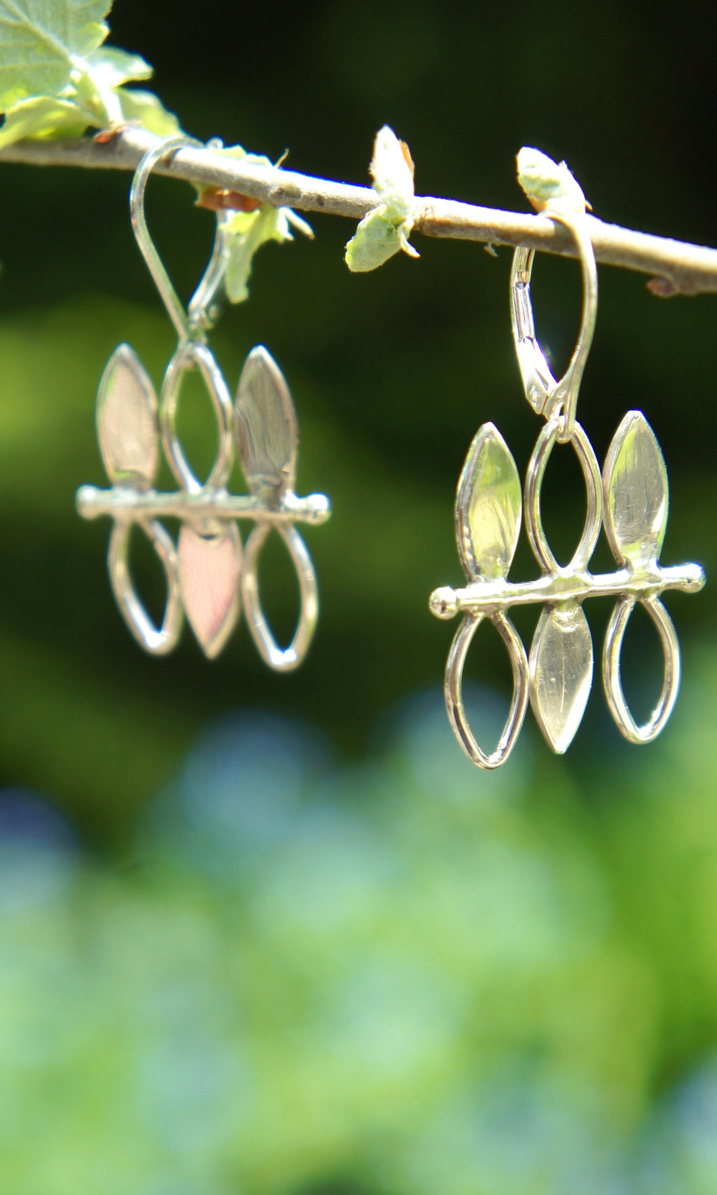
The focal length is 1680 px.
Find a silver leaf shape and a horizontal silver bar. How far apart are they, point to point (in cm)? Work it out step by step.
Silver leaf shape: pixel (488, 507), depth ≈ 13.4 cm
Horizontal silver bar: pixel (564, 588), depth ≈ 13.8 cm
Offset in the image plane ≈ 0.9 cm
Depth offset = 13.8 − 13.4 = 0.4 cm
Total distance = √(offset in the image plane² + depth offset²) = √(0.9² + 0.4²) = 1.0 cm
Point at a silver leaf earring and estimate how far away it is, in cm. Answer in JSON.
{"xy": [558, 586], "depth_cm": 13.8}
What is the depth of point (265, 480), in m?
0.163
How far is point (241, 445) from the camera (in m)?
0.163
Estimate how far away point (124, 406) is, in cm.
17.5
